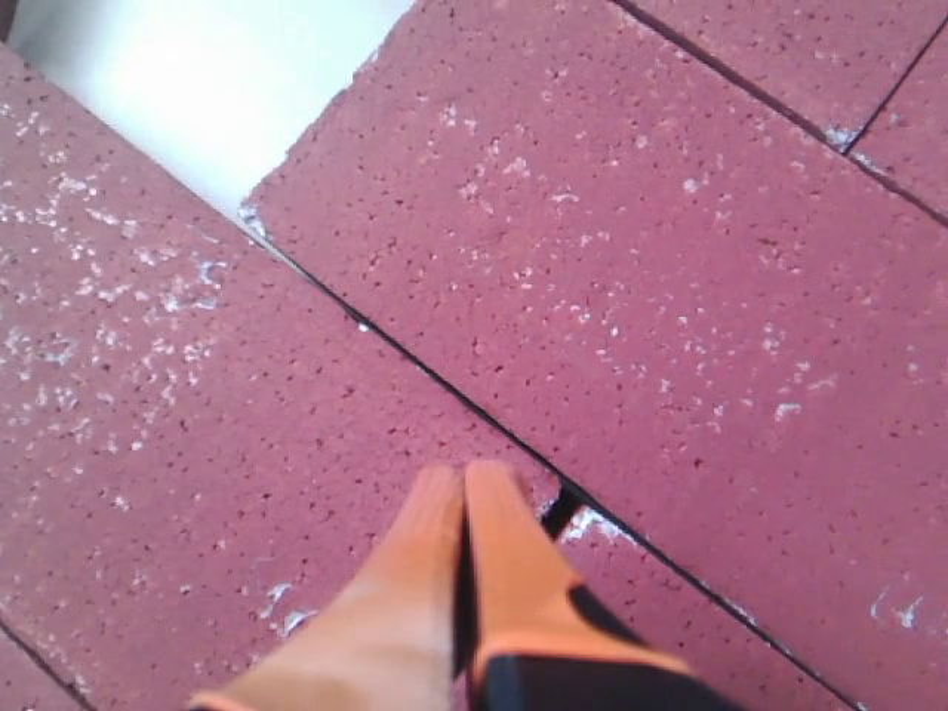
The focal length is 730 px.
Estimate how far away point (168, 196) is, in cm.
21.2
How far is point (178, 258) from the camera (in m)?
0.209
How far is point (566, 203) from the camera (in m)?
0.209
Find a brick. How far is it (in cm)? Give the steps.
Position in the image: (676, 292)
Edges: (573, 477), (830, 151)
Size in pixels = √((830 − 573)² + (477 − 151)²) = 415 px
Real size ≈ 11.6 cm
Distance from the camera = focal length × real size / size in pixels = 730 × 11.6 / 415 = 20.4 cm
